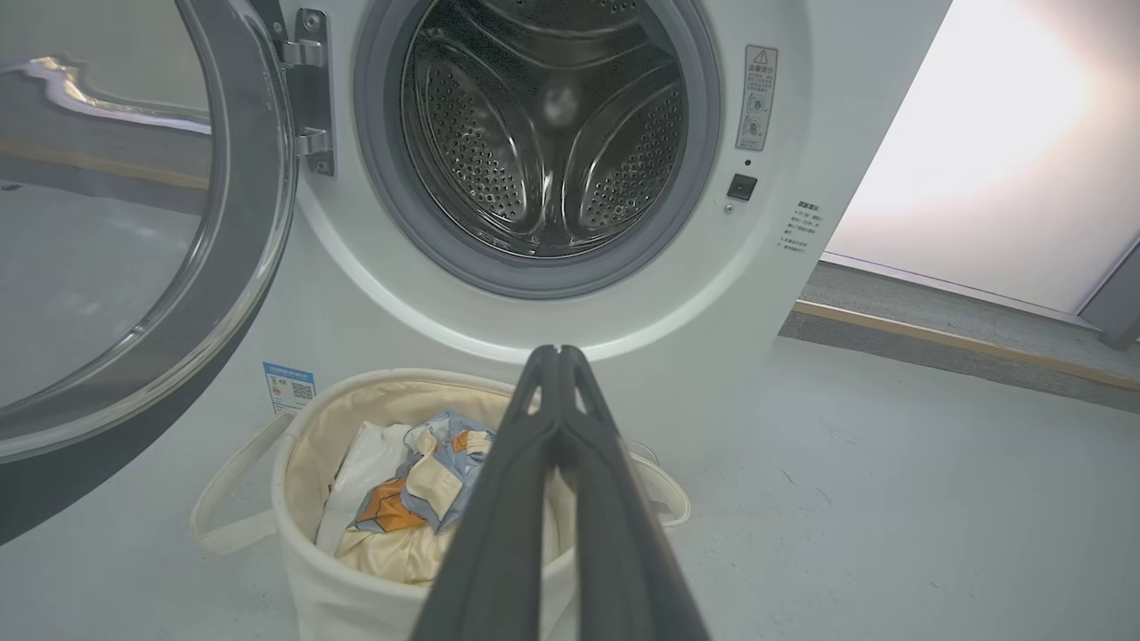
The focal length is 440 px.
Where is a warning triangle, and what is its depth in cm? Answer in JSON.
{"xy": [761, 57], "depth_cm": 34.6}
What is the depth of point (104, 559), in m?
0.45
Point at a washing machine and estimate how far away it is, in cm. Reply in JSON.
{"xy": [713, 293], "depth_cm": 44.7}
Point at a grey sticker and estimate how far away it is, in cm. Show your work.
Position in the image: (757, 99)
Endpoints: (751, 149), (762, 46)
Size in pixels = sqrt((762 - 751)^2 + (149 - 46)^2) = 104 px
Actual size: about 8.0 cm
Distance from the camera = focal length * actual size / size in pixels = 440 * 8.0 / 104 = 33.8 cm
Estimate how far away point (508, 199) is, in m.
0.79
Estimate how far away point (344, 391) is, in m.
0.46
